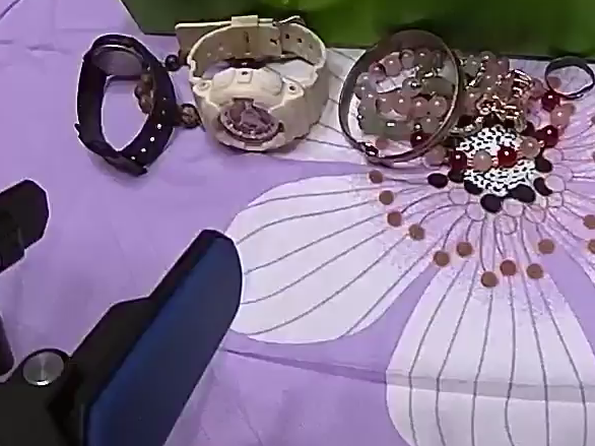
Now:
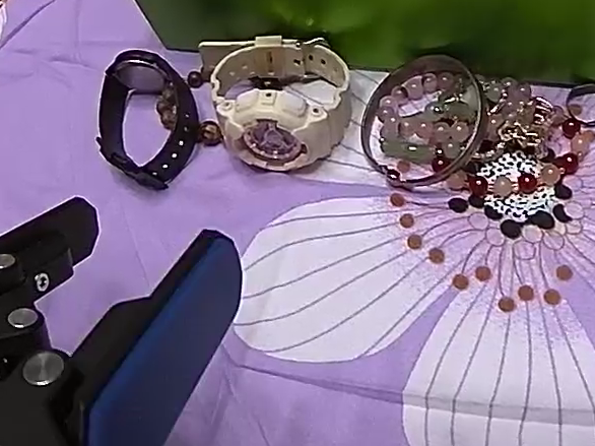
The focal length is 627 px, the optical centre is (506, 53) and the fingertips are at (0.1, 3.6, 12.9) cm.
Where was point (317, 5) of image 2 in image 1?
out of view
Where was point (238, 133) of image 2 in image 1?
[215, 113]
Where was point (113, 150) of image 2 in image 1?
[92, 137]
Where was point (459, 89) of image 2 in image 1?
[437, 64]
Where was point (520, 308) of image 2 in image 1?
[503, 283]
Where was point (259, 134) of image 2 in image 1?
[236, 114]
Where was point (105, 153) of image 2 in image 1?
[84, 140]
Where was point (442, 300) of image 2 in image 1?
[423, 277]
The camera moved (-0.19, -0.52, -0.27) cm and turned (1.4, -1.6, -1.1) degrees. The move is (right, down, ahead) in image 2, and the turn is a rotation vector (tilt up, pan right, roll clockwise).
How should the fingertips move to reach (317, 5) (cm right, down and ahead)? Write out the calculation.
Same point in image 1: out of view, so can't triangulate
Estimated depth ~ 26.7 cm
Right of the camera ~ -8.4 cm
Down from the camera ~ -2.1 cm
Offset = (right, down, depth) - fingertips = (-8.4, -2.1, 26.7) - (0.1, 3.6, 12.9) = (-8.5, -5.7, 13.8) cm
If I closed now, would that point be between the fingertips? no
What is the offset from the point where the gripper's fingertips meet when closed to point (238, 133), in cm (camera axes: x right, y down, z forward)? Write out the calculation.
Same point in image 1: (215, 113)
Lens distortion: too large to triangulate
Estimated depth ~ 23.8 cm
Right of the camera ~ -11.0 cm
Down from the camera ~ 3.3 cm
Offset = (right, down, depth) - fingertips = (-11.0, 3.3, 23.8) - (0.1, 3.6, 12.9) = (-11.1, -0.3, 10.9) cm
If I closed now, would that point be between the fingertips? no
